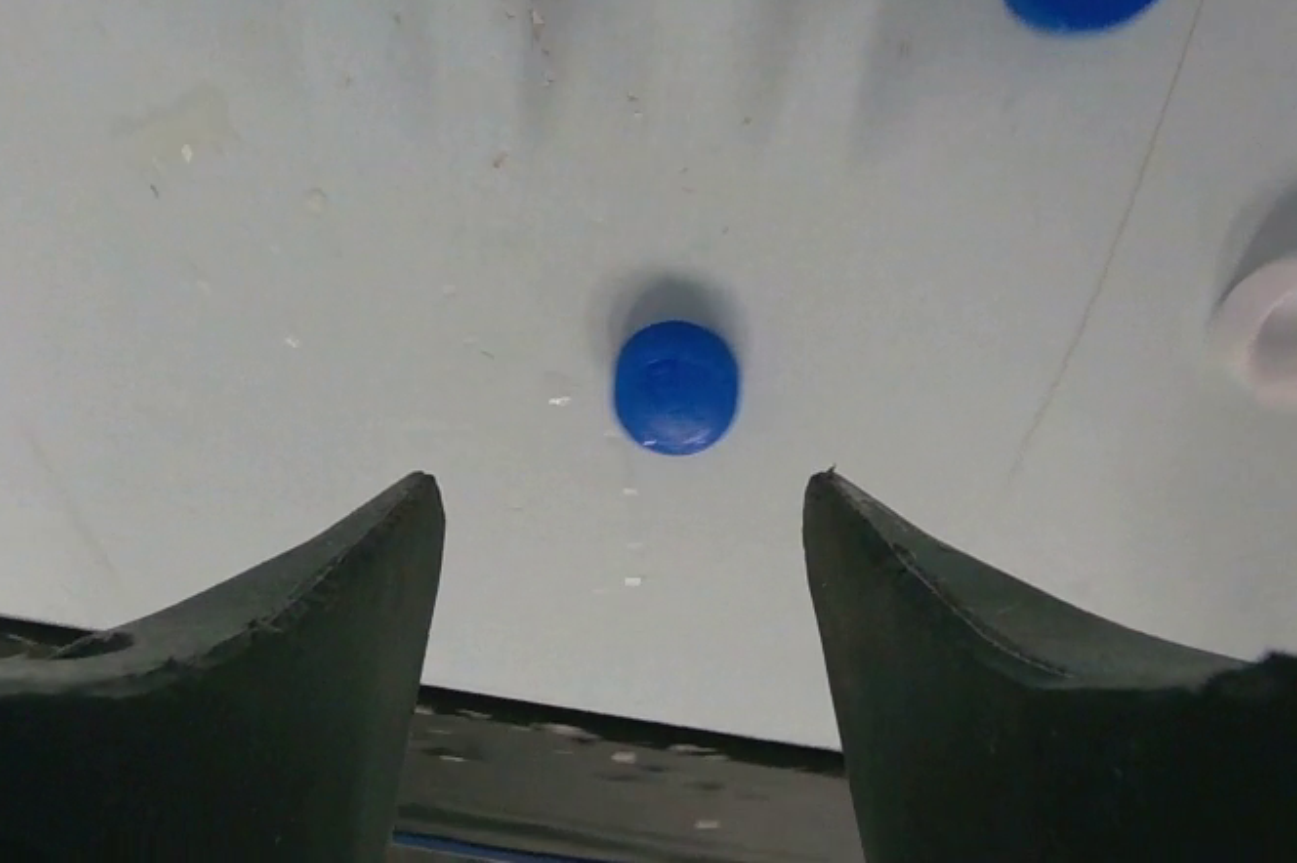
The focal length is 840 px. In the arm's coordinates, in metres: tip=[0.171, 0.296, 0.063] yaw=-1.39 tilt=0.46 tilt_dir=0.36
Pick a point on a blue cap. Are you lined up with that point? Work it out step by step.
Blue cap: pixel (672, 369)
Going straight down, the gripper lands at: (641, 394)
Error right in the image ≈ 0.006 m
Error up in the image ≈ 0.005 m
Image right, in the arm's axes = (cos(yaw), sin(yaw)) = (cos(-1.39), sin(-1.39)) = (0.180, -0.984)
Image up, in the arm's axes = (-sin(yaw), cos(yaw)) = (0.984, 0.180)
Move = error right · image right + error up · image up = 0.006 · (0.180, -0.984) + 0.005 · (0.984, 0.180) = (0.006, -0.005) m
New position = tip + move = (0.171, 0.296) + (0.006, -0.005) = (0.177, 0.291) m
Length of the move = √(0.006² + (-0.005)²) = 0.008 m
Lined up (within 0.02 m)? 0.008 < 0.02, so yes
